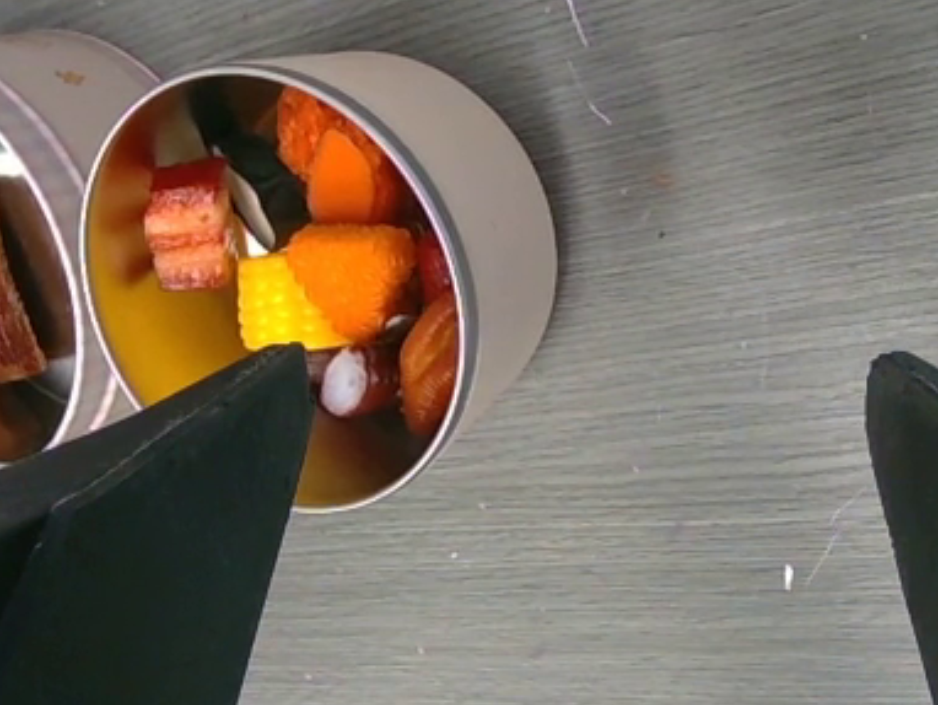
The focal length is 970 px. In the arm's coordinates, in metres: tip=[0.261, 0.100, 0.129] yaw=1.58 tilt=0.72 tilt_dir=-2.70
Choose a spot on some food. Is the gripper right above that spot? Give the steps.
Food: at (349, 268)
Spot straight below the gripper: (739, 228)
Gap right in the picture ≈ -0.090 m
Gap up in the picture ≈ -0.009 m
Picture right, in the arm's axes = (cos(yaw), sin(yaw)) = (cos(1.58), sin(1.58)) = (-0.009, 1.000)
Picture up, in the arm's axes = (-sin(yaw), cos(yaw)) = (-1.000, -0.009)
Move = gap right × picture right + gap up × picture up = -0.090 × (-0.009, 1.000) + (-0.009) × (-1.000, -0.009) = (0.010, -0.090) m
Goal = tip + move = (0.261, 0.100) + (0.010, -0.090) = (0.271, 0.010) m
Distance to move = √(0.010² + (-0.090)²) = 0.091 m
Lined up (within 0.02 m)? 0.091 ≥ 0.02, so no
